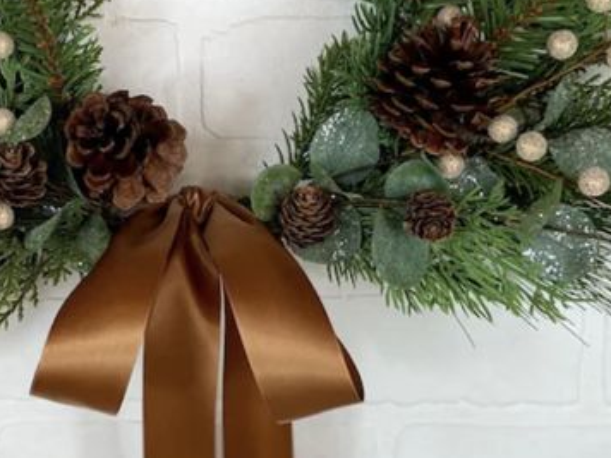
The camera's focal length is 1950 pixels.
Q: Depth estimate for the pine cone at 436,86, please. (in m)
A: About 0.908 m.
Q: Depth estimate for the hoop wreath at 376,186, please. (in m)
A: About 0.942 m.
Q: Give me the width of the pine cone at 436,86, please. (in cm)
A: My estimate is 6.5 cm.
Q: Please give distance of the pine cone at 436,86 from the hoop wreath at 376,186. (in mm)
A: Close to 62 mm.
